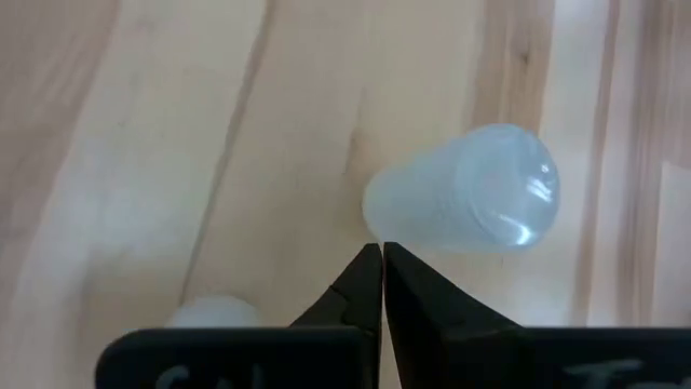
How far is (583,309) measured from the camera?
165 mm

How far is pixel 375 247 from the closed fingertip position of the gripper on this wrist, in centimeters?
0.9

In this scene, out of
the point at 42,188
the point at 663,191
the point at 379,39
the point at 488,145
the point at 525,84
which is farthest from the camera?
the point at 663,191

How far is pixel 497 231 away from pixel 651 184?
0.171m

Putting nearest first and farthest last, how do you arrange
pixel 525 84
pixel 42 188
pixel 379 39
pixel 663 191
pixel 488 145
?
1. pixel 488 145
2. pixel 42 188
3. pixel 379 39
4. pixel 525 84
5. pixel 663 191

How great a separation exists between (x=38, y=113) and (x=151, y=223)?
4.7cm

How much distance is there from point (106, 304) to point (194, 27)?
0.097 m

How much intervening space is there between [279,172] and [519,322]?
122 millimetres

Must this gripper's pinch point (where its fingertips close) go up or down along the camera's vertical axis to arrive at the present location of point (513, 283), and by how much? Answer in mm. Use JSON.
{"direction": "down", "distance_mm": 19}

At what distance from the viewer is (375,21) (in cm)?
14.6

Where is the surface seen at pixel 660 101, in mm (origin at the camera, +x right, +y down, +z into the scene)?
(178, -56, 198)

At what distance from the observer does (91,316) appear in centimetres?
10.6

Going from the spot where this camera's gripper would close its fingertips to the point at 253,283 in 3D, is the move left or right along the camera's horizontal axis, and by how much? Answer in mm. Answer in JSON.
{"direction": "left", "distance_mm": 43}

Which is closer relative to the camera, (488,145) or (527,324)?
(488,145)

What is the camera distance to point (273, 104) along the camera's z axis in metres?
0.129

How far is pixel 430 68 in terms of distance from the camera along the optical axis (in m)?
0.152

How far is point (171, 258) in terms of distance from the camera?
0.114 m

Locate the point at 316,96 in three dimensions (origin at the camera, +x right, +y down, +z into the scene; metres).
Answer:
(-0.012, -0.039, 0.135)

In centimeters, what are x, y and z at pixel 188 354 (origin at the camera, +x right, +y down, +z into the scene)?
(-1.7, 1.6, 3.6)

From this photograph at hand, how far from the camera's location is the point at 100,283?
0.107 meters

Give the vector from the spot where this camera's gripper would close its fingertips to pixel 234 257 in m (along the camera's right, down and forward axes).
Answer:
(-0.049, 0.001, 0.011)

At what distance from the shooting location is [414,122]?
0.482 feet

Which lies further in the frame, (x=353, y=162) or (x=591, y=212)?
(x=591, y=212)

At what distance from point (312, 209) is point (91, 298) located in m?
0.075

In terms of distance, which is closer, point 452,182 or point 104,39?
point 452,182

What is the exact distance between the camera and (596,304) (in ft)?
0.552

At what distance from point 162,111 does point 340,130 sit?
0.063 metres
